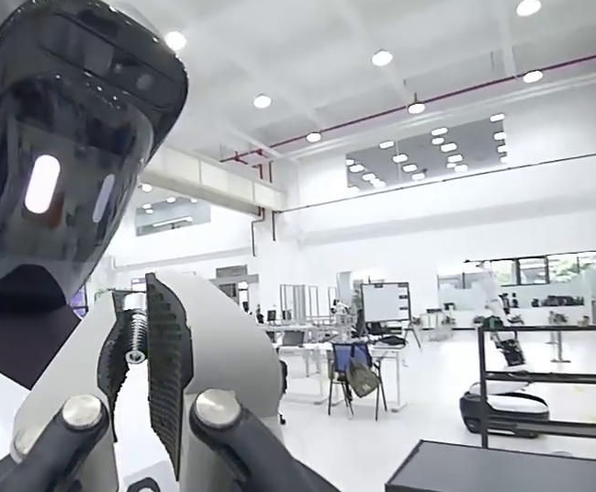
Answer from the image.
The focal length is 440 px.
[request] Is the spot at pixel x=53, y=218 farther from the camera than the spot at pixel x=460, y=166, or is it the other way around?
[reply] Farther: the spot at pixel x=460, y=166
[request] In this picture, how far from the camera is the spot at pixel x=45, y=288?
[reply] The depth is 0.30 meters.
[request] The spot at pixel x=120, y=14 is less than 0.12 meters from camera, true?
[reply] No
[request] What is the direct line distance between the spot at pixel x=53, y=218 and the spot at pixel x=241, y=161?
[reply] Roughly 8.18 meters in a straight line.
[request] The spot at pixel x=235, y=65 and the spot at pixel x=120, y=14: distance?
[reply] It comes to 6.55 meters.
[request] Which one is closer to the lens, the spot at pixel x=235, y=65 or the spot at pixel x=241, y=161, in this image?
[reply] The spot at pixel x=235, y=65 is in front.
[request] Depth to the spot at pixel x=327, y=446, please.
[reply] The depth is 3.79 meters.
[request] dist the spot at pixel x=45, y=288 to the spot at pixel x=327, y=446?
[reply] That's roughly 3.91 meters.
